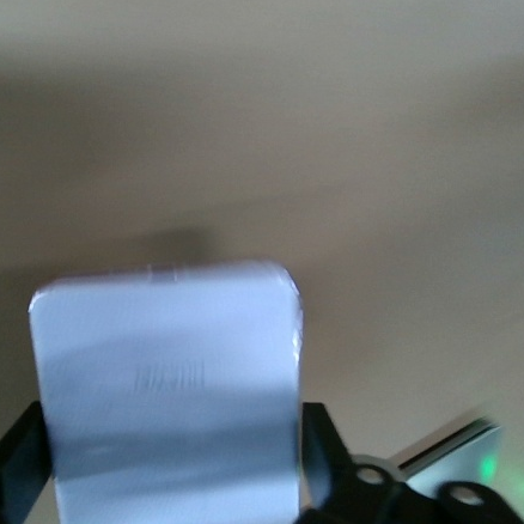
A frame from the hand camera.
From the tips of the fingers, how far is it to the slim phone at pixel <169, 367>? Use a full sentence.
Right now, the slim phone at pixel <169, 367> is 47 millimeters from the gripper tips.

